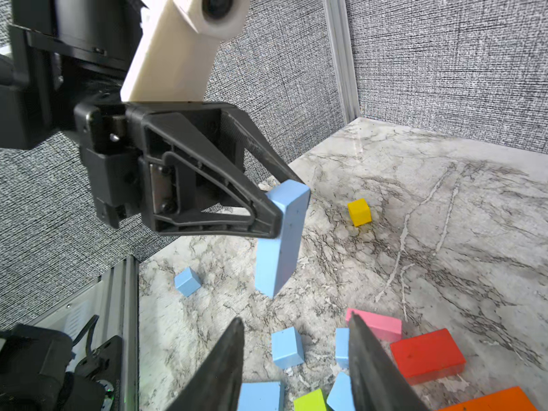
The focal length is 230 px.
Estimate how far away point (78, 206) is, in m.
0.492
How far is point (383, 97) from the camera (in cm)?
65.3
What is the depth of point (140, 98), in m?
0.126
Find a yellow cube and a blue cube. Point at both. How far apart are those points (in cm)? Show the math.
Yellow cube: at (358, 207), depth ≈ 40.7 cm
Blue cube: at (285, 340), depth ≈ 28.2 cm
Gap across the image ≈ 19.2 cm
Depth gap = 40.7 − 28.2 = 12.5 cm
Distance = √(gap across the image² + depth gap²) = √(19.2² + 12.5²) = 22.9 cm
